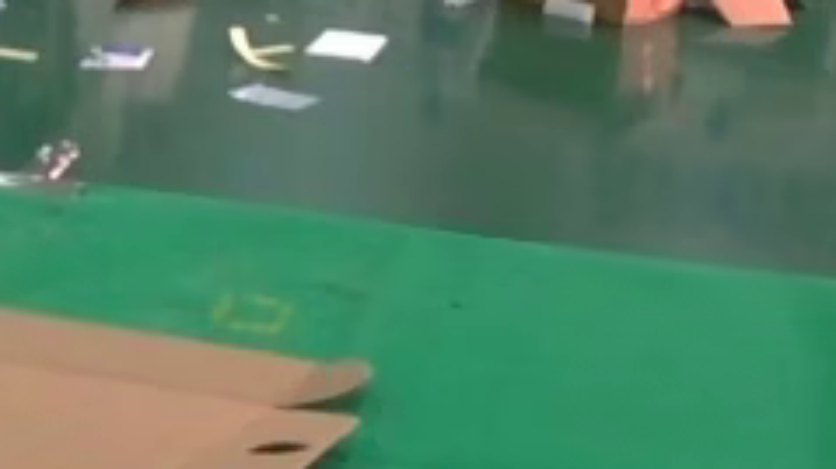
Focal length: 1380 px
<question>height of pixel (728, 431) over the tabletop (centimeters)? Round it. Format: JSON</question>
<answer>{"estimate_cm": 0}</answer>
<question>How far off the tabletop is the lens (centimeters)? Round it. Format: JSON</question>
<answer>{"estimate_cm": 33}</answer>
